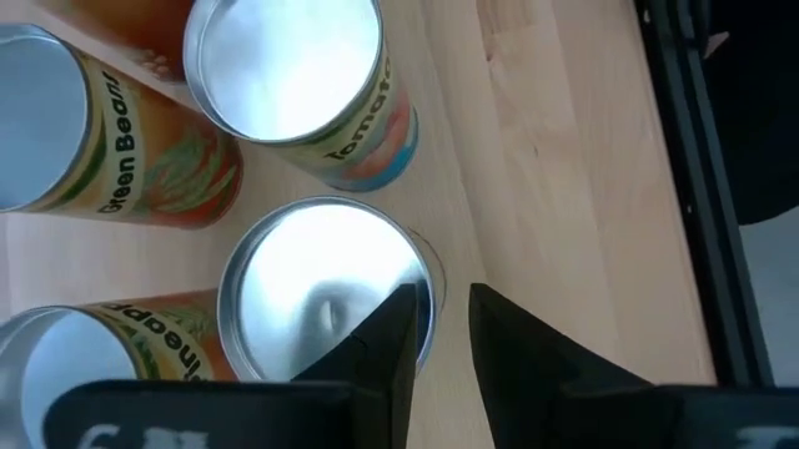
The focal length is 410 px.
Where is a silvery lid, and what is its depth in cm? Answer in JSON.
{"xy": [281, 55], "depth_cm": 13.3}
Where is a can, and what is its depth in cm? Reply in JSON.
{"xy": [292, 79], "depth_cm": 13.2}
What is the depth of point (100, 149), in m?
0.14
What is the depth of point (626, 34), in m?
0.25
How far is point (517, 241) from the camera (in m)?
0.25
